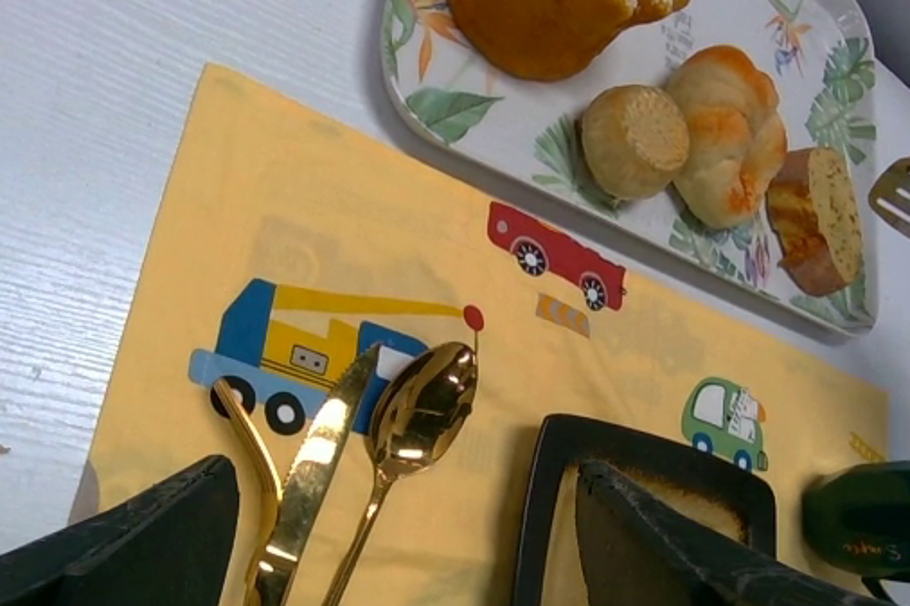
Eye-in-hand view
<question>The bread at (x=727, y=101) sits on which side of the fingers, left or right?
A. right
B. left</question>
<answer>A.</answer>
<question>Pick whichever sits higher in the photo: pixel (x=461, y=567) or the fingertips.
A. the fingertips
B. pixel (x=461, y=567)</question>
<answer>A.</answer>
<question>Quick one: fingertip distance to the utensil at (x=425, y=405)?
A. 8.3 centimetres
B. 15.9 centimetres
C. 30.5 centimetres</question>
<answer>B.</answer>
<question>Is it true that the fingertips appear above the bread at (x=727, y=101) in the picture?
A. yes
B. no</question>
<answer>B.</answer>
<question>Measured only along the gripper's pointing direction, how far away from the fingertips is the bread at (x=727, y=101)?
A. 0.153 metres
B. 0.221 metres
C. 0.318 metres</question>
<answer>C.</answer>
